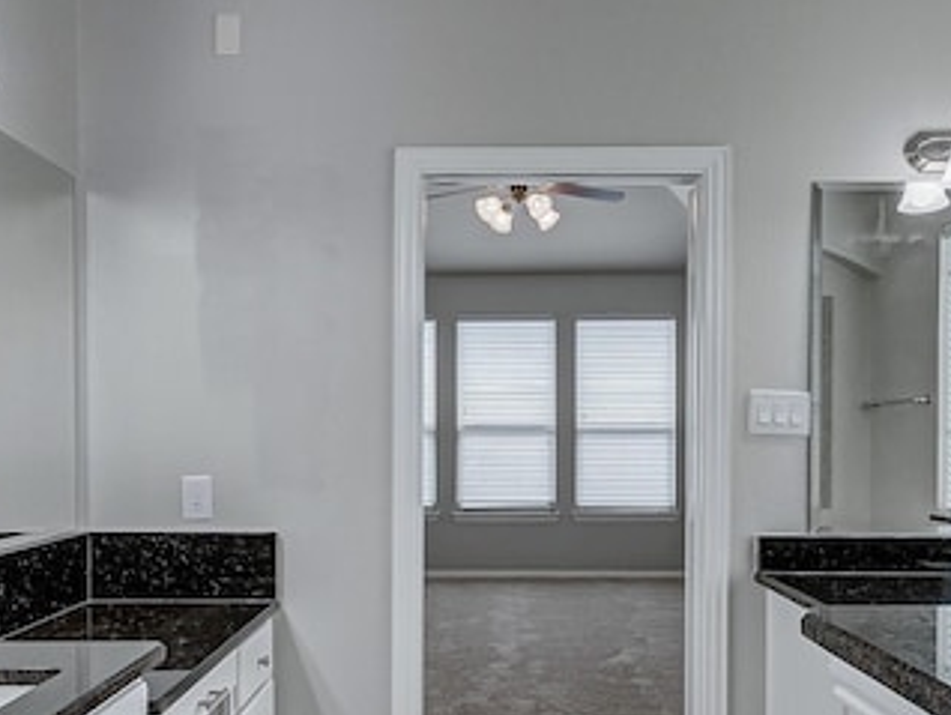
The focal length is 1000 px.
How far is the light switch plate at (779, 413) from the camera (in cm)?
280.5
